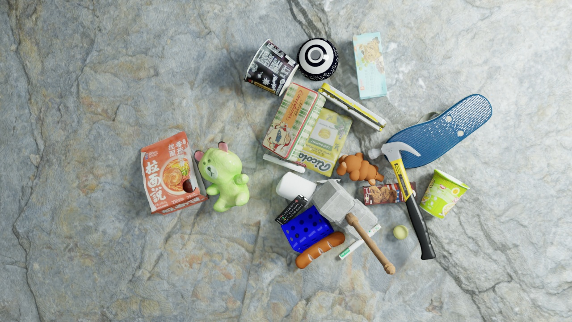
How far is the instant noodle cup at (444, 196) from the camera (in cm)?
109.3
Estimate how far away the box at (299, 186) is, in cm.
115.8
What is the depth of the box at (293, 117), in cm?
115.2
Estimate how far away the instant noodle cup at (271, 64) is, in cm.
114.3
